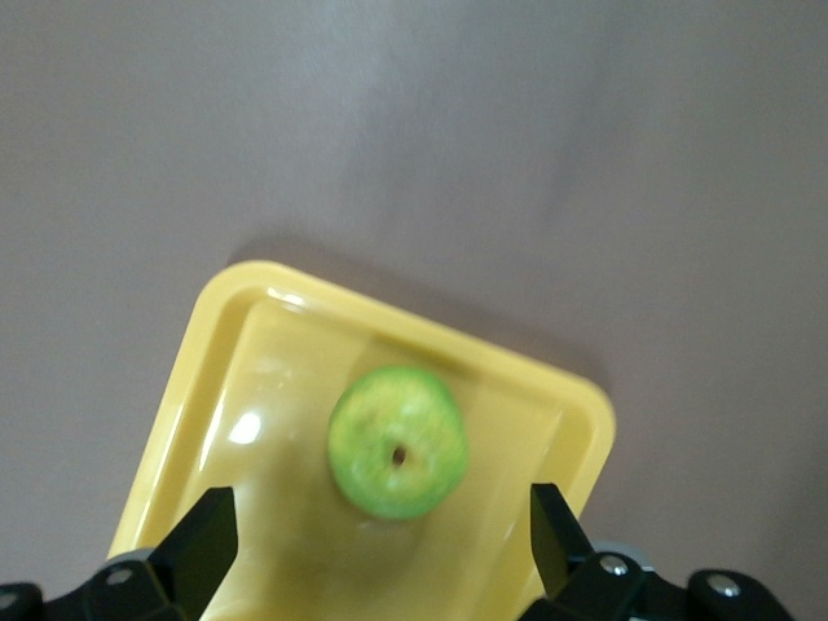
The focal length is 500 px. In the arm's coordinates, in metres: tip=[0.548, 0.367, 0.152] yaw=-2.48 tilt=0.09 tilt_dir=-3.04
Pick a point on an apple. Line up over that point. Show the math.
Apple: at (397, 443)
Going straight down, the gripper lands at: (379, 398)
Gap right in the picture ≈ 0.008 m
Gap up in the picture ≈ -0.022 m
Picture right, in the arm's axes = (cos(yaw), sin(yaw)) = (cos(-2.48), sin(-2.48)) = (-0.789, -0.614)
Picture up, in the arm's axes = (-sin(yaw), cos(yaw)) = (0.614, -0.789)
Move = gap right * picture right + gap up * picture up = 0.008 * (-0.789, -0.614) + (-0.022) * (0.614, -0.789) = (-0.020, 0.012) m
Goal = tip + move = (0.548, 0.367) + (-0.020, 0.012) = (0.528, 0.379) m
Distance to move = sqrt((-0.020)^2 + 0.012^2) = 0.023 m
Lined up to begin with (within 0.02 m)? 0.023 >= 0.02, so no
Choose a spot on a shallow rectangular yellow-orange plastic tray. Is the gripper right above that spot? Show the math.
Shallow rectangular yellow-orange plastic tray: at (277, 339)
Going straight down, the gripper lands at: (379, 398)
Gap right in the picture ≈ -0.060 m
Gap up in the picture ≈ 0.020 m
Picture right, in the arm's axes = (cos(yaw), sin(yaw)) = (cos(-2.48), sin(-2.48)) = (-0.789, -0.614)
Picture up, in the arm's axes = (-sin(yaw), cos(yaw)) = (0.614, -0.789)
Move = gap right * picture right + gap up * picture up = -0.060 * (-0.789, -0.614) + 0.020 * (0.614, -0.789) = (0.060, 0.021) m
Goal = tip + move = (0.548, 0.367) + (0.060, 0.021) = (0.608, 0.388) m
Distance to move = sqrt(0.060^2 + 0.021^2) = 0.064 m
Lined up (within 0.02 m)? 0.064 >= 0.02, so no
